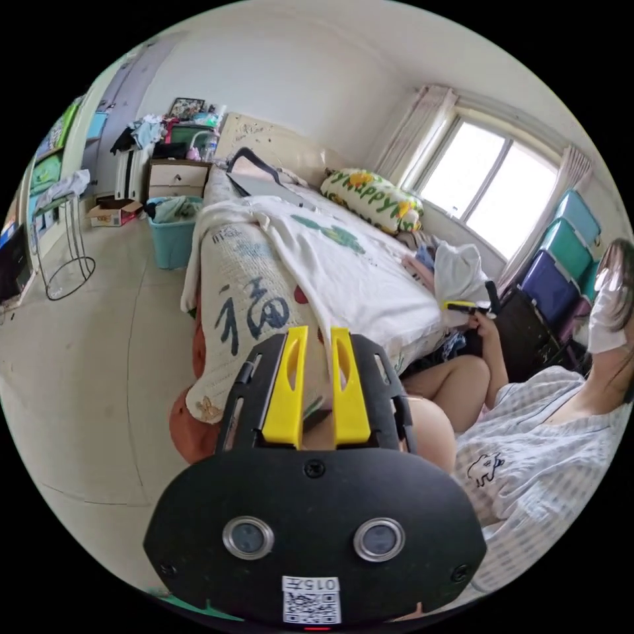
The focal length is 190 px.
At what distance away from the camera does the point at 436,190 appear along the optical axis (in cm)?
155.5

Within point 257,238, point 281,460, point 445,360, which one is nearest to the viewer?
point 281,460

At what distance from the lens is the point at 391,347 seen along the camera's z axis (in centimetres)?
26.2

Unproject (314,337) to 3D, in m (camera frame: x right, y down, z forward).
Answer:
(-0.004, 0.015, 0.196)

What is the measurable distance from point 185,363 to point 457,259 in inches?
43.19

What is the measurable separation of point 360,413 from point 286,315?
14.9cm

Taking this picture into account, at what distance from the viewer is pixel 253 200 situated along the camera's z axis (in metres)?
0.50

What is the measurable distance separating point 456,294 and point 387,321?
515 millimetres

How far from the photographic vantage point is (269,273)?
24.5 centimetres

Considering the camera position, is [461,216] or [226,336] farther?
[461,216]

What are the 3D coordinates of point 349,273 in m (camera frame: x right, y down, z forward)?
(0.058, -0.094, 0.341)

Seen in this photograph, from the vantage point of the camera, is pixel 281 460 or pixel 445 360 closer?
pixel 281 460

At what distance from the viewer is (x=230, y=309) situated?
0.20 meters

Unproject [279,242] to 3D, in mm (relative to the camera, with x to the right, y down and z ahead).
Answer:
(-73, -152, 326)

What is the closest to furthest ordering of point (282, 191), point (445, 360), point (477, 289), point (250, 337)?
point (250, 337), point (477, 289), point (445, 360), point (282, 191)

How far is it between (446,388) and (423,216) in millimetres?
1878

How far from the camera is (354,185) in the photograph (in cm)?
146.2

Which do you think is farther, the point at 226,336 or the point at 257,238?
the point at 257,238

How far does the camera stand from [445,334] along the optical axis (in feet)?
1.93

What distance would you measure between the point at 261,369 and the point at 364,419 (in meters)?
0.05

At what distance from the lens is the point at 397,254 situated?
841 millimetres

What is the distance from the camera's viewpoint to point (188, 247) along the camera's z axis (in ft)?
2.39

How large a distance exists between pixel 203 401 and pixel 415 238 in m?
1.81
